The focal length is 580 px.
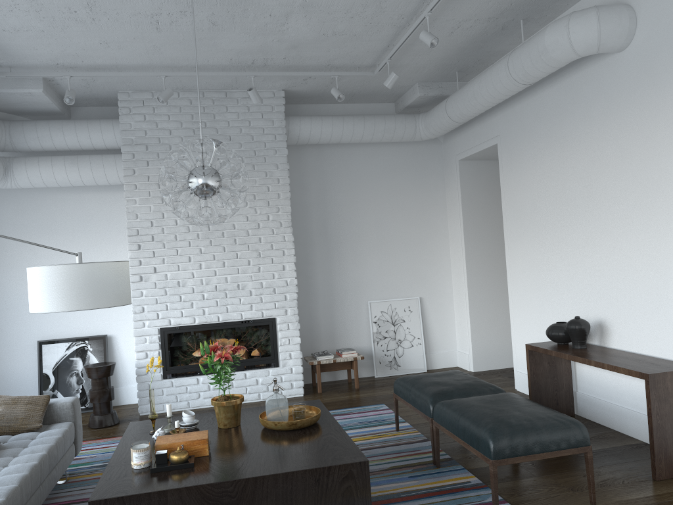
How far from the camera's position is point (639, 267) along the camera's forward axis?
397 cm

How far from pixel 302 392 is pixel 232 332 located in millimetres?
966

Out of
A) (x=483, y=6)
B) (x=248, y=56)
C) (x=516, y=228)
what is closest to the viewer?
(x=483, y=6)

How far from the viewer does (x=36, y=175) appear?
572cm

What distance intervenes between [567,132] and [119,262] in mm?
3627

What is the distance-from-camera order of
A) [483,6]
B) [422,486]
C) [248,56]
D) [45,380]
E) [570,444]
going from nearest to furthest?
1. [570,444]
2. [422,486]
3. [483,6]
4. [248,56]
5. [45,380]

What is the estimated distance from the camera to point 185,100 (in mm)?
5907

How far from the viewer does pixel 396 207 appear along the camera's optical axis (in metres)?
6.97

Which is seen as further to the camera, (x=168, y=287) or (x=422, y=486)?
(x=168, y=287)

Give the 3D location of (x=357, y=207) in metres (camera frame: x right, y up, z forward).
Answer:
(0.24, 0.53, 6.87)

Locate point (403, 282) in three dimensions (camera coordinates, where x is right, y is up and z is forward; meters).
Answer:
(0.80, -0.36, 6.97)

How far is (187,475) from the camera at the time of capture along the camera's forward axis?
9.33ft

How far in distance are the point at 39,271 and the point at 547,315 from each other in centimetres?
412

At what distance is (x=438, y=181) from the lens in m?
7.09

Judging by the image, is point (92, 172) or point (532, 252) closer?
point (532, 252)

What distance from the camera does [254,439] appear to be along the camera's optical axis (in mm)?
3357

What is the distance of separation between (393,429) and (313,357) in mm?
1942

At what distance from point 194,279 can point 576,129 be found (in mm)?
3782

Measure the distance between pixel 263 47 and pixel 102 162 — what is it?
2.13 meters

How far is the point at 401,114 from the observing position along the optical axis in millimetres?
6577

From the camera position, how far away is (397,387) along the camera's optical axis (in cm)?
452

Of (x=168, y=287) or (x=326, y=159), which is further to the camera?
(x=326, y=159)

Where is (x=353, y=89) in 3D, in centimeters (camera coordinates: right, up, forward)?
(18, 176, 630)
